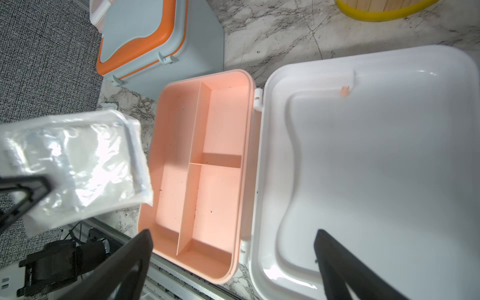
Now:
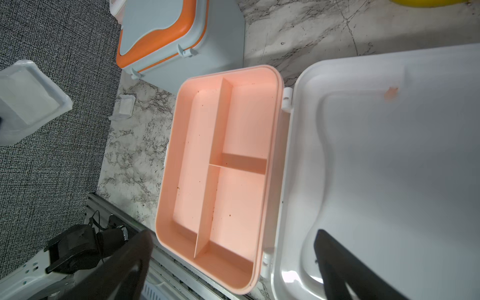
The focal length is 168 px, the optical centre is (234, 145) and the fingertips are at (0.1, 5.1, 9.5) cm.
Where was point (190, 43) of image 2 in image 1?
[170, 51]
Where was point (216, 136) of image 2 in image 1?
[196, 137]
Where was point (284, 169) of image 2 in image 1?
[257, 163]
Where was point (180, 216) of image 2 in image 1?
[163, 217]
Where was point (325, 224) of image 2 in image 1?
[296, 212]
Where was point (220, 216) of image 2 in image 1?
[202, 214]
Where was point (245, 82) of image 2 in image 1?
[222, 85]
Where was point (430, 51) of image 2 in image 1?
[374, 54]
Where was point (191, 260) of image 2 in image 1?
[174, 258]
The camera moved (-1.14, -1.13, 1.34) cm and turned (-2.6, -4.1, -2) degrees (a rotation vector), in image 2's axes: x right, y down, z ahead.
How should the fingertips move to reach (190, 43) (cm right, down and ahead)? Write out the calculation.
In image 1: (170, 51)
Lens distortion: small
Without the rotation = (170, 51) rotated by (2.6, 4.1, 2) degrees = (185, 41)
Disparity in x = 185 - 190 = -5 px, too small to triangulate
Estimated depth ≈ 25.1 cm
Right of the camera ≈ -6.4 cm
Down from the camera ≈ -14.2 cm
From the fingertips = (right, down, depth) - fingertips = (-6.4, -14.2, 25.1) - (0.1, 5.1, 9.5) = (-6.5, -19.3, 15.6) cm
Would closing now pinch that exact spot? no
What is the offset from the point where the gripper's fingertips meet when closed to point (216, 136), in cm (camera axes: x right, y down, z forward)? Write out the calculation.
In image 1: (196, 137)
Lens distortion: small
Without the rotation = (196, 137) rotated by (2.6, 4.1, 2) degrees = (209, 128)
Disparity in y = 128 - 136 = -8 px, too small to triangulate
Estimated depth ≈ 21.4 cm
Right of the camera = (x - centre x) × depth / focal length = (216 - 234) × 21.4 / 168 = -2.3 cm
Down from the camera = (y - centre y) × depth / focal length = (136 - 145) × 21.4 / 168 = -1.1 cm
From the fingertips = (right, down, depth) - fingertips = (-2.3, -1.1, 21.4) - (0.1, 5.1, 9.5) = (-2.4, -6.2, 11.9) cm
Would closing now pinch that exact spot? no
